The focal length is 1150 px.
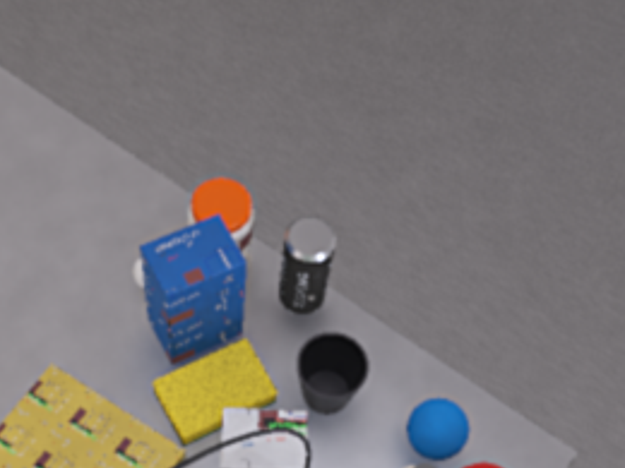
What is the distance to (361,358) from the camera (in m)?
1.201

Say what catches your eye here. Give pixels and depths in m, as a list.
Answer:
- can (306, 265): 1.190 m

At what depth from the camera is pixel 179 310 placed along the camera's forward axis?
114.7 cm

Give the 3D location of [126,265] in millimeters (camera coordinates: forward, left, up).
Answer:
(1309, 210, -36)

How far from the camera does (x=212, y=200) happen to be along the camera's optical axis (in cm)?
121.5

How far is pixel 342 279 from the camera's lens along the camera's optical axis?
2055mm

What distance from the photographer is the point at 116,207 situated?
52.97 inches

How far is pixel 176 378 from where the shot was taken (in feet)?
3.989

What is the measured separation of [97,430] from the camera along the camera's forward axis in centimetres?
117.1

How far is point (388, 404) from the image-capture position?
4.099 feet
